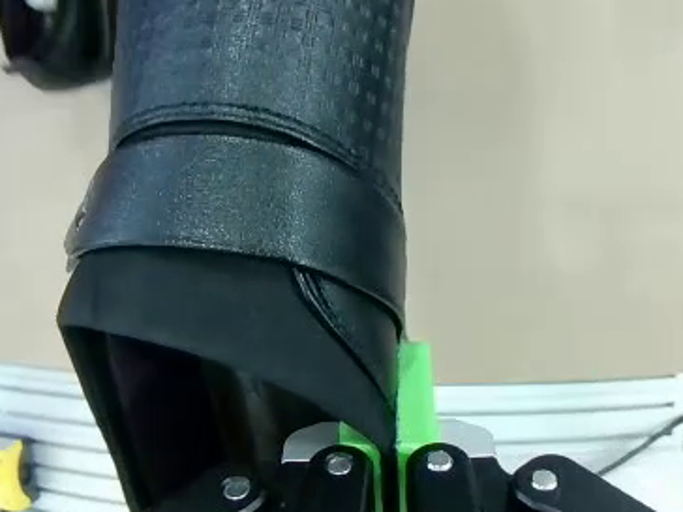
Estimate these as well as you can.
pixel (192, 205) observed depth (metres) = 0.110
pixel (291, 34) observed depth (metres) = 0.117
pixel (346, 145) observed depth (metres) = 0.118
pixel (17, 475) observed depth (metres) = 0.677
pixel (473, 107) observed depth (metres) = 0.490
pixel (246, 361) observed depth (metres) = 0.111
